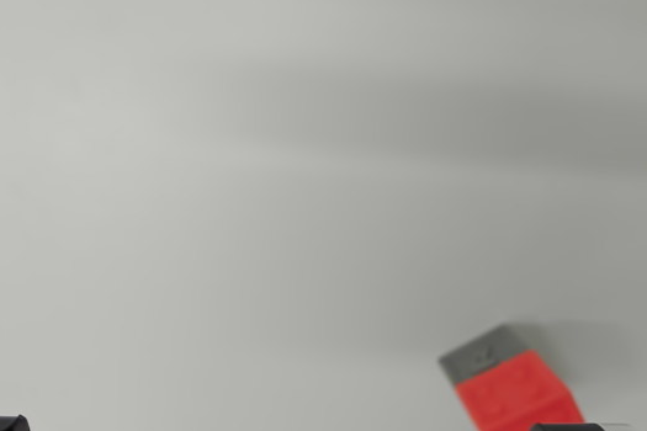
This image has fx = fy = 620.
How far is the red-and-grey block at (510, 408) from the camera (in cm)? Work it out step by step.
Real size ≈ 5.4 cm
Edges: (477, 428), (560, 380)
Size in pixels = √((560 − 477)² + (428 − 380)²) = 96 px
Distance = focal length × real size ÷ size in pixels = 620 × 5.4 ÷ 96 = 34.9 cm
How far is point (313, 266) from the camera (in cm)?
43.9
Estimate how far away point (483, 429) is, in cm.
35.9
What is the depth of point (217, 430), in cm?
47.4
